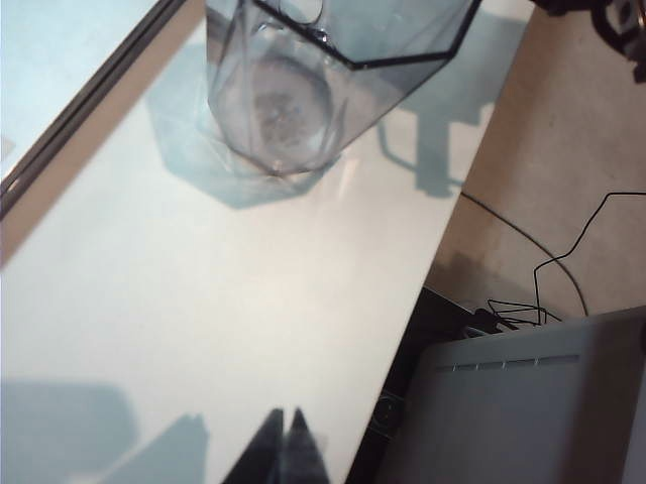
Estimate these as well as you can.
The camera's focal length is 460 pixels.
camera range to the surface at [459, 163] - 24.8 centimeters
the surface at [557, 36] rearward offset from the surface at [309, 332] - 108.9 centimeters
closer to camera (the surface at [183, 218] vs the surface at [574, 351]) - the surface at [183, 218]
